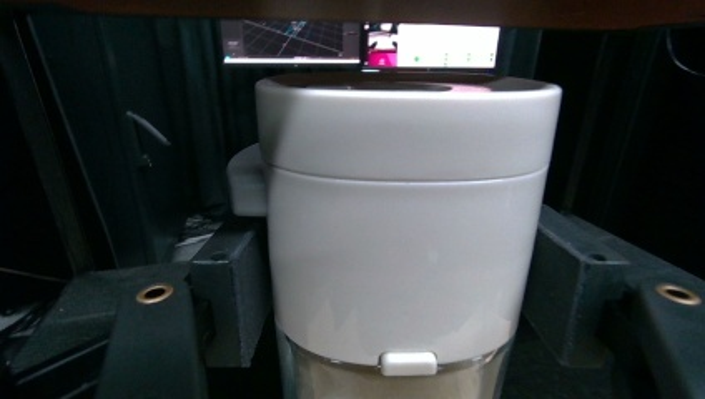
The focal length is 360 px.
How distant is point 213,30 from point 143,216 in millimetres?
869

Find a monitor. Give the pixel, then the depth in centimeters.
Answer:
(371, 44), 163.9 centimeters

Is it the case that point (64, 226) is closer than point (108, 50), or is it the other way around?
point (64, 226)

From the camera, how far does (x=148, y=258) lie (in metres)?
1.348

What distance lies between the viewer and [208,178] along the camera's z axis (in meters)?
1.815

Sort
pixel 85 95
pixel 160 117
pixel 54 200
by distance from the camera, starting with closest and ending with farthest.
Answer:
pixel 54 200
pixel 85 95
pixel 160 117

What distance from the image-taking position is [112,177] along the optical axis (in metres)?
1.160

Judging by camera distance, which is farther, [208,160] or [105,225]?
[208,160]

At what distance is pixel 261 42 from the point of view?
1.547 m

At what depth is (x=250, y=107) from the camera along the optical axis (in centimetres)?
171.0

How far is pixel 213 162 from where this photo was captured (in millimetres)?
1790

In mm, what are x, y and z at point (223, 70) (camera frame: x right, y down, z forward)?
(-584, -585, 1627)

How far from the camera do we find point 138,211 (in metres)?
1.278

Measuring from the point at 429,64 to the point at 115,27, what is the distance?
49.54 inches

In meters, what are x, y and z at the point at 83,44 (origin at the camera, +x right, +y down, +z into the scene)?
(-0.779, -0.452, 1.037)

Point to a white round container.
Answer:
[399,250]

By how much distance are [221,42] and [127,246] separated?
0.900 metres

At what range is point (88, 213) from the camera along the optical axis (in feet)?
3.530

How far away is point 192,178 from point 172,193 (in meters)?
0.209
